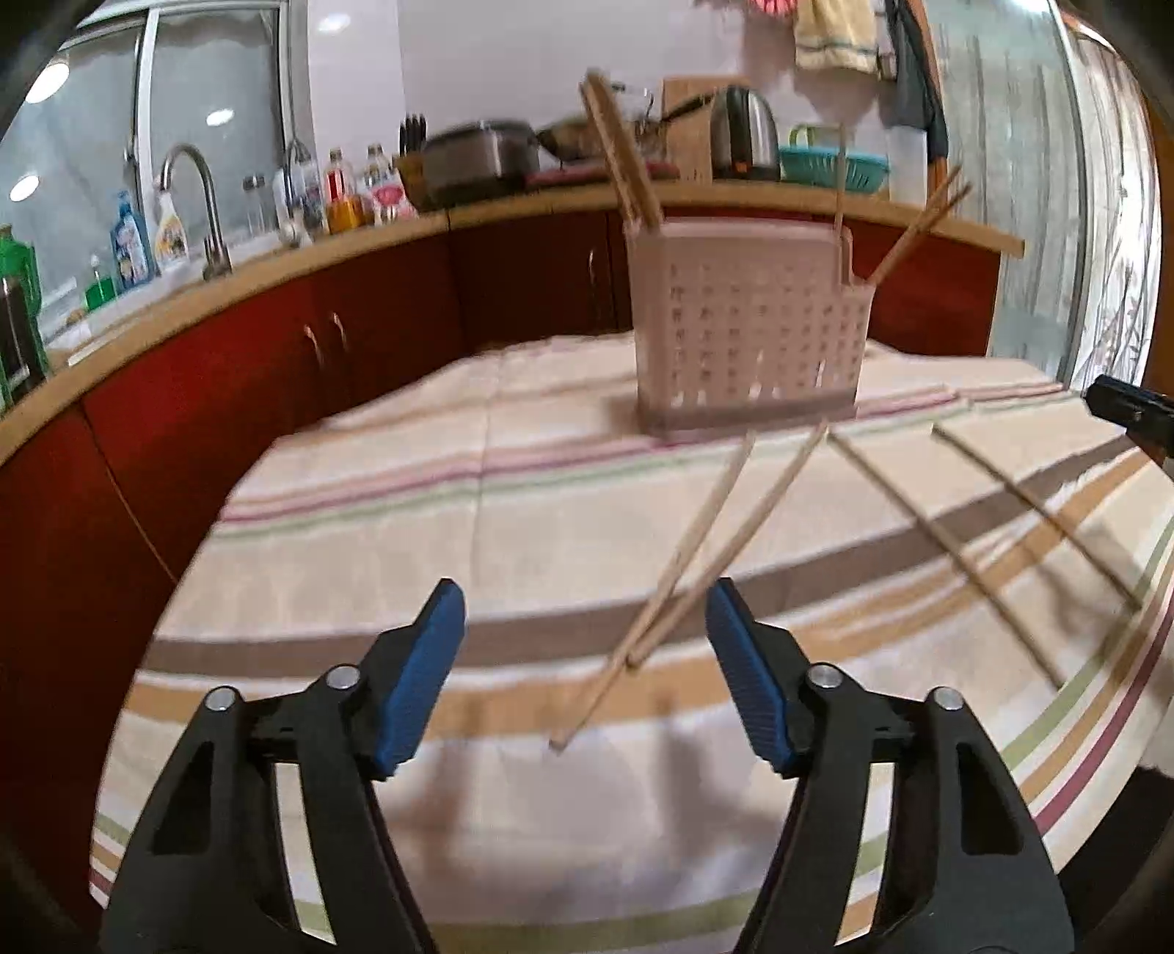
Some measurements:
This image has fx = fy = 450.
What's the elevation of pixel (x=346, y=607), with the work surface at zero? 0.0 centimeters.
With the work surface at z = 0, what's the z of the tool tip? 6.3 centimeters.
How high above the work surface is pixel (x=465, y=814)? 0.0 centimeters.
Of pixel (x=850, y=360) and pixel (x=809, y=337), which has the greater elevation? Pixel (x=809, y=337).
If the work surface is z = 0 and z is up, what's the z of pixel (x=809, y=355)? 5.7 centimeters.
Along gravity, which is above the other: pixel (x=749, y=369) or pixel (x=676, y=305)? Pixel (x=676, y=305).
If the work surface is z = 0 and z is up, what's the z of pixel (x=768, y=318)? 8.5 centimeters.
